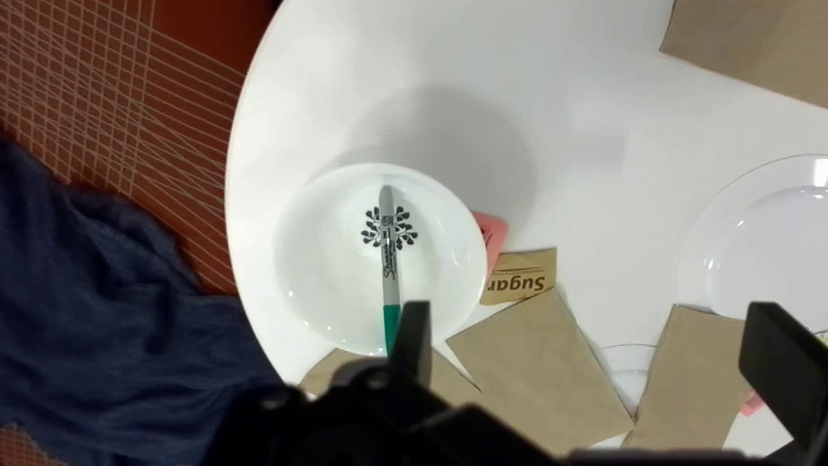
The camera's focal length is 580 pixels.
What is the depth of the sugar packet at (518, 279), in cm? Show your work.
True span ≈ 4.3 cm
Opposite edges: (516, 252), (520, 301)
Apparent span = √((520 - 516)² + (301 - 252)²) = 49 px
Distance = focal length × true span / apparent span = 580 × 4.3 / 49 = 50.9 cm
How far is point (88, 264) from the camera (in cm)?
71.6
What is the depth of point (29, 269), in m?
0.709
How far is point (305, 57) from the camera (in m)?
0.402
